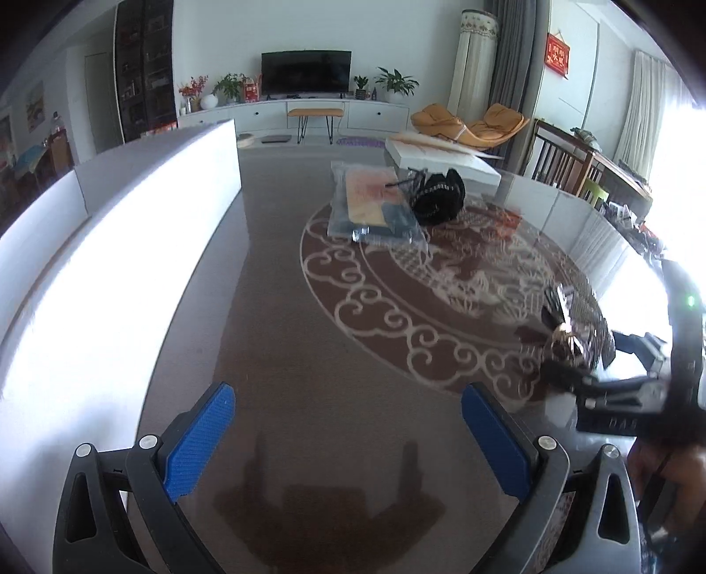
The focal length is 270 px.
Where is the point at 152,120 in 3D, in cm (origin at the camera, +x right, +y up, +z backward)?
(-213.4, 206.4, -188.5)

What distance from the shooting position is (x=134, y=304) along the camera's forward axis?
131 millimetres

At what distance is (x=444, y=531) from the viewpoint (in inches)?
3.93

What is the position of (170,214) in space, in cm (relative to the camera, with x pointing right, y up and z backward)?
(-13.2, 7.0, -16.5)

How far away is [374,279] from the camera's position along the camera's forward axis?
22.0cm

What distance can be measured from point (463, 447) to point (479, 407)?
0.06m

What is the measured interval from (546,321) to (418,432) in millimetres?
150

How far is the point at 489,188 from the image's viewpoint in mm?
407

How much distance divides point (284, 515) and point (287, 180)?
37.7 cm

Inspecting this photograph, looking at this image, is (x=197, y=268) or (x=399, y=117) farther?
(x=399, y=117)

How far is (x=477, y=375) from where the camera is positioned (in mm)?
166

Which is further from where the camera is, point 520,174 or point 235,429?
point 520,174

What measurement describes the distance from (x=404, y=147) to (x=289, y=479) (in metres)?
0.51

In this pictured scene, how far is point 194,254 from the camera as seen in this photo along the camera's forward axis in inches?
8.54

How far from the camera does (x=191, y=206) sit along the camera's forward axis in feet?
0.65

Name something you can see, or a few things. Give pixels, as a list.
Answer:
- long white box wall [110,248]

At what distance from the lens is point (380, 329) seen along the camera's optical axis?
0.613 ft
